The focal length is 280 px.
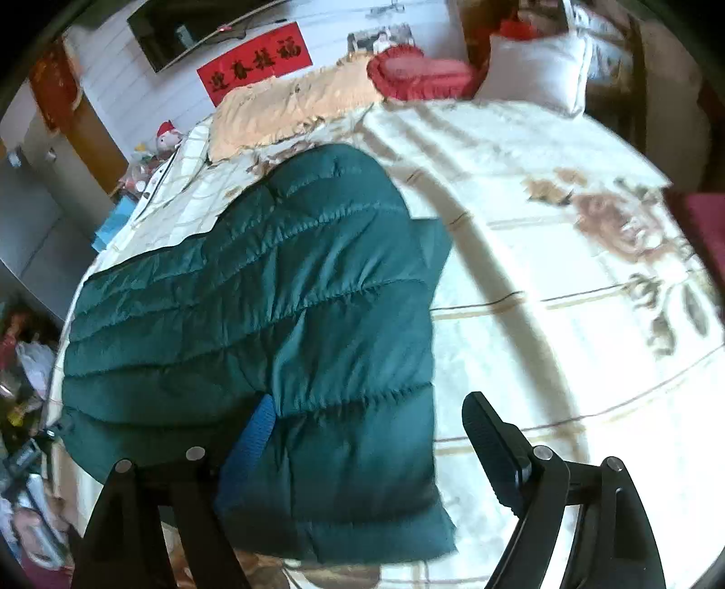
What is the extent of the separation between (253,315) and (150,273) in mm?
166

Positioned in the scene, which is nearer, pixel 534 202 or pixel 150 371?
pixel 150 371

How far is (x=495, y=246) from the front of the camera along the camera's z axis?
214mm

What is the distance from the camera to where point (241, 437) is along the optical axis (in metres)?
0.076

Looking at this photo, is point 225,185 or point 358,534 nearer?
point 358,534

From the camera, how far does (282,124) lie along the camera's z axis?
739mm

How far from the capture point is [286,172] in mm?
176

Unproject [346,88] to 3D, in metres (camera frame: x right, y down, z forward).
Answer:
(-0.061, -0.758, 0.672)

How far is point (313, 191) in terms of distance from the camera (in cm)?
15.5

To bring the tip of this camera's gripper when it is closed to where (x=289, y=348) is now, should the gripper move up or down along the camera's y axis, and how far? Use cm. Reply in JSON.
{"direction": "up", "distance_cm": 2.5}

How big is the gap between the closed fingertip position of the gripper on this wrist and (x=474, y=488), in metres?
0.089

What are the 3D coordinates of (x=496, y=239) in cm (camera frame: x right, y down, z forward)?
(11.8, -7.4, 22.5)

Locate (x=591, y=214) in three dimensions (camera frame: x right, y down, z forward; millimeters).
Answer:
(252, -119, 218)

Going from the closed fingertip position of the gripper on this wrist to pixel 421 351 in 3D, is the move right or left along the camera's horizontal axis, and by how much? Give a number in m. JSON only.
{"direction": "right", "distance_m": 0.021}

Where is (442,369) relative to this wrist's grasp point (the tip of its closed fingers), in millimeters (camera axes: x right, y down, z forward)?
(51, -4, 53)

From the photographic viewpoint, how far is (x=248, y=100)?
73.8cm

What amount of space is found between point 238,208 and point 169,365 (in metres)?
0.130

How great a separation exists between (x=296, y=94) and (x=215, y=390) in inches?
39.99

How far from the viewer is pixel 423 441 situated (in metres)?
0.094

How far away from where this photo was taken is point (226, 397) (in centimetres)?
12.0

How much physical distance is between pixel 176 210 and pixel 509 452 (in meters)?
0.767

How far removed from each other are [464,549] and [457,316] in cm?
16.2

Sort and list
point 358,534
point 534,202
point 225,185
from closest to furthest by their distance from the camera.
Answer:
point 358,534 < point 534,202 < point 225,185

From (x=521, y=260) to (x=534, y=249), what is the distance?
0.070 feet

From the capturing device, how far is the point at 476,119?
0.390 meters

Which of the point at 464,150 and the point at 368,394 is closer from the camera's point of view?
the point at 368,394

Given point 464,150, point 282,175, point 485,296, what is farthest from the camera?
point 464,150
